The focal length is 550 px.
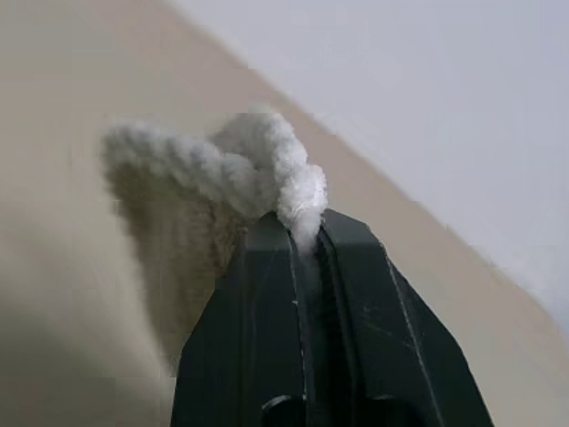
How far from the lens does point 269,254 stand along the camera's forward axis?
0.243 ft

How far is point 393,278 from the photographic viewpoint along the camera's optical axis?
73 millimetres

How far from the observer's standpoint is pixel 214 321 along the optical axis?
0.218 ft

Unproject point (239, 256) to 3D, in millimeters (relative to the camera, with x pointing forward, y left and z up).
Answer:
(74, 6, -6)

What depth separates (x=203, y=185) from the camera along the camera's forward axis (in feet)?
0.324

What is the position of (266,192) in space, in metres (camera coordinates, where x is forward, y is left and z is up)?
(0.093, 0.003, 0.004)

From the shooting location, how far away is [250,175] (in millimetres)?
95

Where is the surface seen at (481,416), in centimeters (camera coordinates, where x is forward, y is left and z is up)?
(6.2, -2.1, -2.2)

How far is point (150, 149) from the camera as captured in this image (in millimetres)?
104

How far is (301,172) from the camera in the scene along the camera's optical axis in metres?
0.089

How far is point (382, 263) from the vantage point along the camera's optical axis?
0.244 ft

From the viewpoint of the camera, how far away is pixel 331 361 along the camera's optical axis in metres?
0.069

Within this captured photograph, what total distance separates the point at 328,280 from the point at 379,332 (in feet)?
0.036
